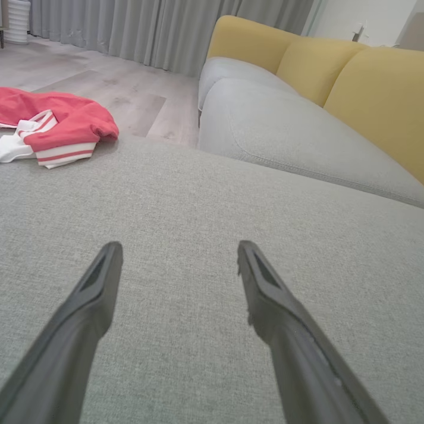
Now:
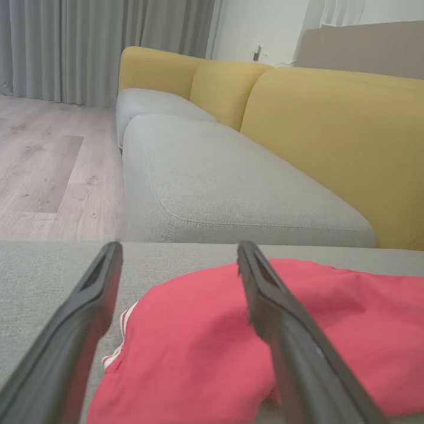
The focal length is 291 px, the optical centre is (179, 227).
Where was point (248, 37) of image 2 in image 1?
[352, 16]
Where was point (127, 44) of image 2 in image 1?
[223, 13]
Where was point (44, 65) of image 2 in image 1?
[141, 27]
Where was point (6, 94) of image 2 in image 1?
[101, 51]
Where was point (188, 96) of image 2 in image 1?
[275, 71]
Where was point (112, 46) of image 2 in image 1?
[207, 17]
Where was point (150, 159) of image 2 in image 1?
[231, 110]
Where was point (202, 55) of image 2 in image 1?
[298, 32]
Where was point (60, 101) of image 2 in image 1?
[149, 64]
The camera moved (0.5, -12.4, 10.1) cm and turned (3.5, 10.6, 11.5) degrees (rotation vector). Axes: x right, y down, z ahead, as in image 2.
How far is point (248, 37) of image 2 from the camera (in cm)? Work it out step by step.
Match in image 1: (352, 16)
Lens distortion: too large to triangulate
Depth by eye ≈ 225.7 cm
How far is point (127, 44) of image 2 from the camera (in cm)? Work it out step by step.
Match in image 1: (223, 13)
Lens distortion: too large to triangulate
Depth by eye ≈ 314.2 cm
